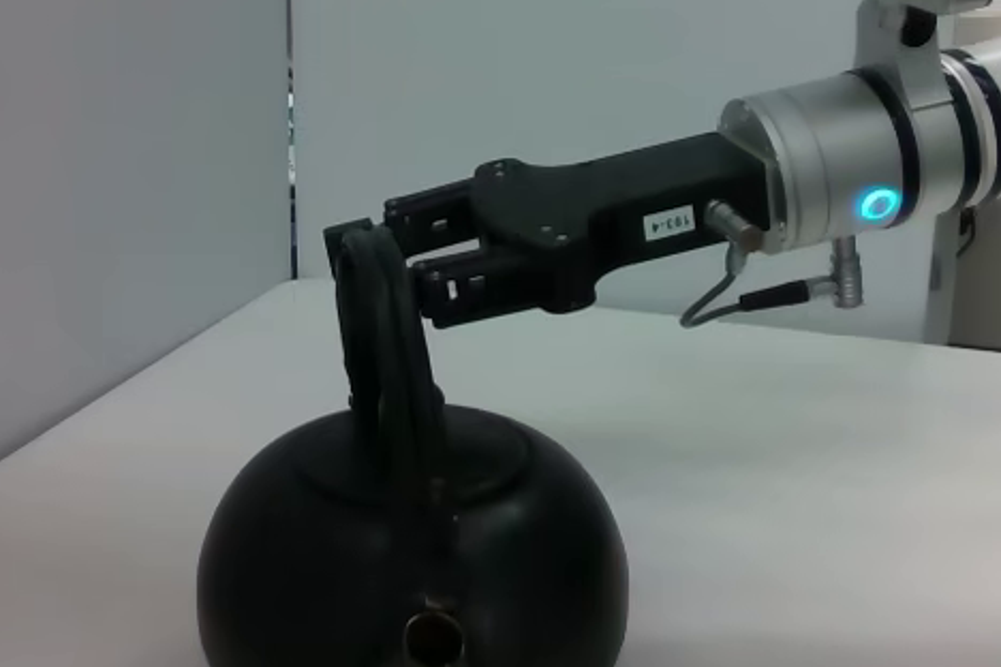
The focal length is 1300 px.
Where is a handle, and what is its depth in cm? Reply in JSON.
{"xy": [394, 400], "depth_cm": 36.5}
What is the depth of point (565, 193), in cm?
45.2
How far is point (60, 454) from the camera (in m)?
0.614
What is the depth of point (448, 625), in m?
0.343
